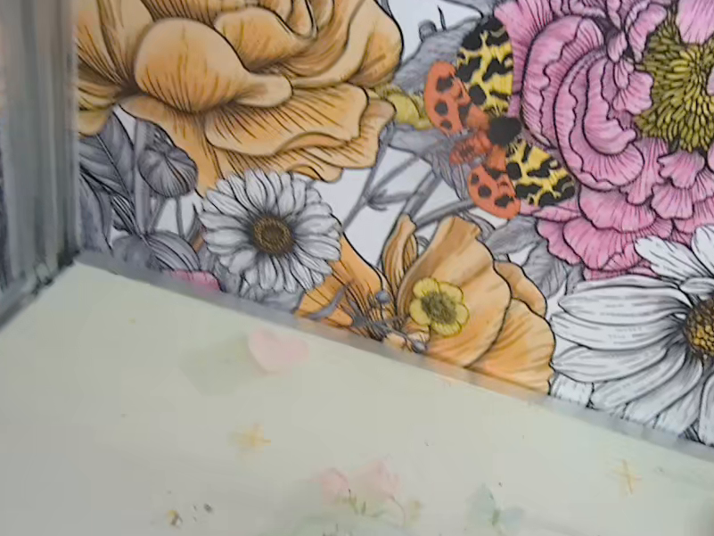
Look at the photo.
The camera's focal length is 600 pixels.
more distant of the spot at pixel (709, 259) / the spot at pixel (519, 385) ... the spot at pixel (519, 385)
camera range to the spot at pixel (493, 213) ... 52.1 cm
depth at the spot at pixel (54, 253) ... 61.7 cm
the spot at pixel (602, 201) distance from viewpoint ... 49.0 cm
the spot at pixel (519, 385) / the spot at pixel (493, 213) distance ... 18.5 cm
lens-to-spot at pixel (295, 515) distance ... 42.8 cm
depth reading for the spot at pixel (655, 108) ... 44.5 cm
